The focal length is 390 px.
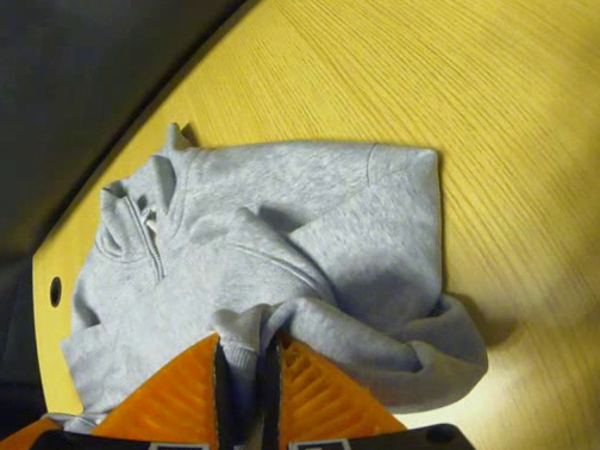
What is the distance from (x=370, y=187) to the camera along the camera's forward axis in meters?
0.206

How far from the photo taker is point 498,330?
0.176 meters

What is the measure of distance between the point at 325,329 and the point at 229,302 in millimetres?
115

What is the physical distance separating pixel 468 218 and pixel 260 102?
216 mm

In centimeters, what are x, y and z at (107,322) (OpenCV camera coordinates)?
(-20.5, 12.8, 37.3)

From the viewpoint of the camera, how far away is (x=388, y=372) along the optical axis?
0.444 ft

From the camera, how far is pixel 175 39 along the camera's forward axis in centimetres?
34.5

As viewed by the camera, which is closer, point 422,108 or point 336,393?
point 336,393

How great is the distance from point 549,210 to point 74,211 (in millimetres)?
595

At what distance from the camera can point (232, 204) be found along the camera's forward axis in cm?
27.7

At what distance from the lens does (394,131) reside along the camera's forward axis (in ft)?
0.784

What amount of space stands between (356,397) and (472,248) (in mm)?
129

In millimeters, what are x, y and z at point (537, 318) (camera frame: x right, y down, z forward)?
(123, 58, 164)

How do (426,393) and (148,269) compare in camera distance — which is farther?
(148,269)

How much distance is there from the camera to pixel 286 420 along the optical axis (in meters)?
0.087

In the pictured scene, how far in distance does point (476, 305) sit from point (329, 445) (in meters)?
0.144

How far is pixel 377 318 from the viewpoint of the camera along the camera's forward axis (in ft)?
0.600

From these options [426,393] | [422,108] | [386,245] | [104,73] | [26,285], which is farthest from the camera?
[26,285]

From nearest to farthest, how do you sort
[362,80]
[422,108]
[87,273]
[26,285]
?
[422,108] → [362,80] → [87,273] → [26,285]

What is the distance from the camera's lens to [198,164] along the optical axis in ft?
0.991

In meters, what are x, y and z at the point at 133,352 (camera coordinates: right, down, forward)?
(-0.153, 0.145, 0.327)

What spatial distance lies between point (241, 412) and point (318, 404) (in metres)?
0.026

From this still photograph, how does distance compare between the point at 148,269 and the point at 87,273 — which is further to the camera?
the point at 87,273
